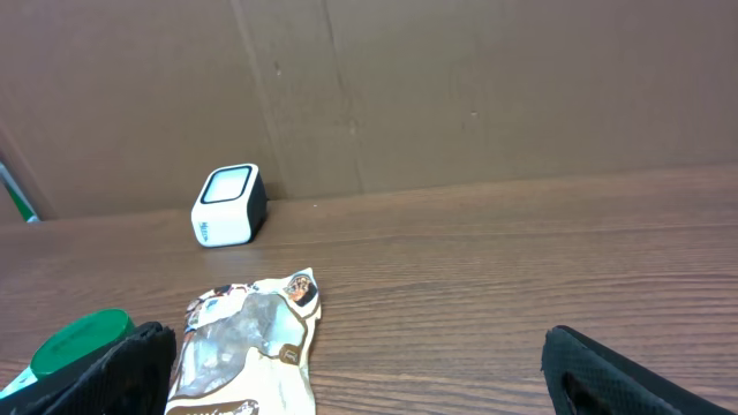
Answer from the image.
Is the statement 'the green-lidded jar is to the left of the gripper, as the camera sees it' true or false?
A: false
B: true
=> B
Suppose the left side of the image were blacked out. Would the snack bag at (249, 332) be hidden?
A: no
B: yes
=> B
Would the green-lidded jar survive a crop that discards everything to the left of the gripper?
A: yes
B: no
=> B
